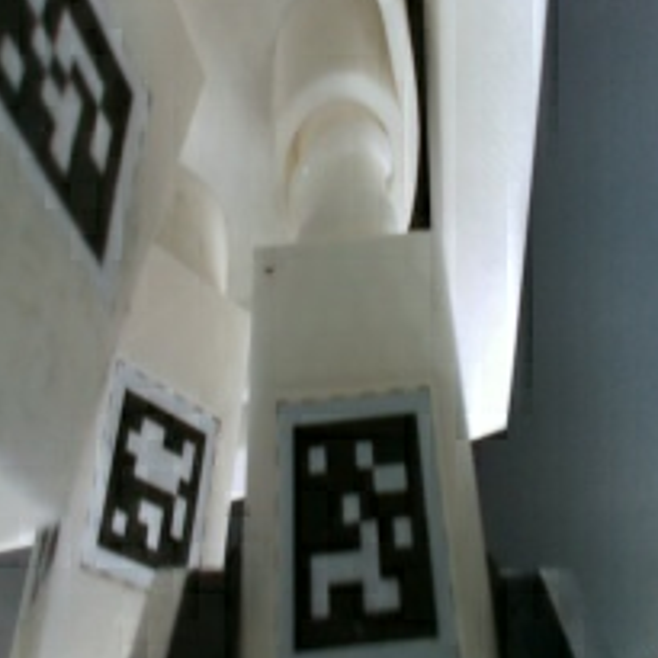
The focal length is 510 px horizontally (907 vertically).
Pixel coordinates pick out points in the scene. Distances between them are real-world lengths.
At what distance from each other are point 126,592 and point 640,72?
0.157 meters

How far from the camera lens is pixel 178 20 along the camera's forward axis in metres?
0.096

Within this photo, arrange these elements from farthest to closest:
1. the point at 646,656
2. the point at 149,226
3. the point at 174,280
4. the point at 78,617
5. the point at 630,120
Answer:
1. the point at 646,656
2. the point at 630,120
3. the point at 174,280
4. the point at 78,617
5. the point at 149,226

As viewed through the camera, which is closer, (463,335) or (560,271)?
(463,335)

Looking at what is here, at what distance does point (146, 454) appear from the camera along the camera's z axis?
0.383ft

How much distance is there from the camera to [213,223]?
0.472ft

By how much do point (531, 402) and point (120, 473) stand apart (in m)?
0.175

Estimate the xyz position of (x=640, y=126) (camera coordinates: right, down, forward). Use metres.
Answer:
(0.096, -0.035, 0.156)

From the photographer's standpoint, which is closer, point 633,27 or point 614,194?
point 633,27

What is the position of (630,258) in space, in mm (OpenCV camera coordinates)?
(109, -14, 184)

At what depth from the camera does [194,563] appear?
12.0 cm

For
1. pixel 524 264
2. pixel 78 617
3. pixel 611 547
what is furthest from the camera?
pixel 611 547

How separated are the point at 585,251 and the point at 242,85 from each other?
126mm

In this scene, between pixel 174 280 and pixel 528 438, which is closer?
pixel 174 280

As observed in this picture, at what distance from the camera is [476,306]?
0.463 feet

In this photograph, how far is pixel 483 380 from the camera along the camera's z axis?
0.158 m

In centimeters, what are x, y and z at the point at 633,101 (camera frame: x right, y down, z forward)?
(9.1, -3.8, 15.1)

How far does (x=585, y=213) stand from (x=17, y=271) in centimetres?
16.9

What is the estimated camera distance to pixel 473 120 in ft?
0.368

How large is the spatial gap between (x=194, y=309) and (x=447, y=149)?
6.6 cm

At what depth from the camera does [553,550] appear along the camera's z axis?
30.0cm

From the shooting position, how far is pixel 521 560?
0.305m

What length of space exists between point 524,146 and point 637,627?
1.159 feet
